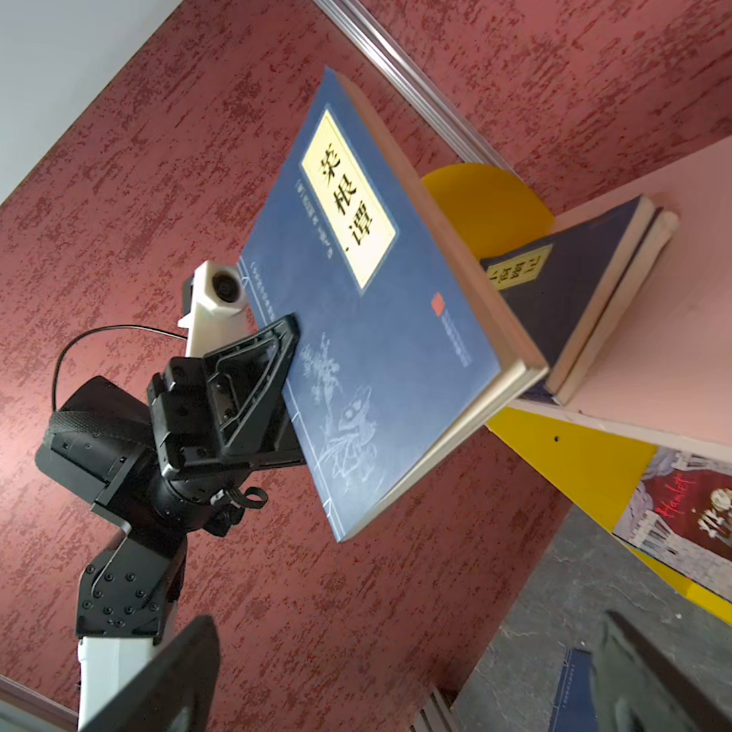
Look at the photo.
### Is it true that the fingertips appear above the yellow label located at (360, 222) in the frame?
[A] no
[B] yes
A

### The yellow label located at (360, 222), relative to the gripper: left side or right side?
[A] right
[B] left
B

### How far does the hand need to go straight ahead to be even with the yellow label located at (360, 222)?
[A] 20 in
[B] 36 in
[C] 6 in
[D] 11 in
C

